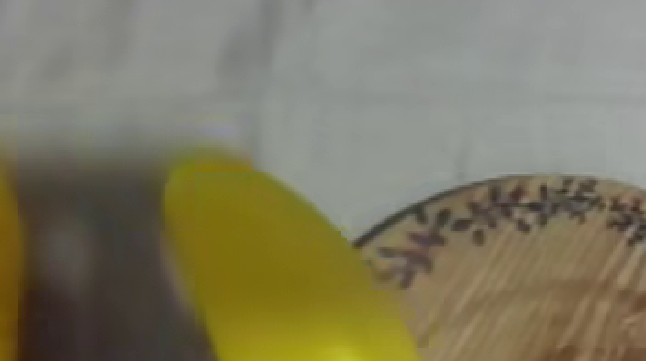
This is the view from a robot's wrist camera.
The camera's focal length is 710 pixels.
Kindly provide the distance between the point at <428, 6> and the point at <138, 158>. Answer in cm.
17.9 cm
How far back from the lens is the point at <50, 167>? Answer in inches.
13.7 in
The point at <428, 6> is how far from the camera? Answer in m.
0.389 m
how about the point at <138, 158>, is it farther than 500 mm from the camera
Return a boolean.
false
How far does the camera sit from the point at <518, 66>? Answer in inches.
15.1 in
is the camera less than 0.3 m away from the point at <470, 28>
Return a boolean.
false
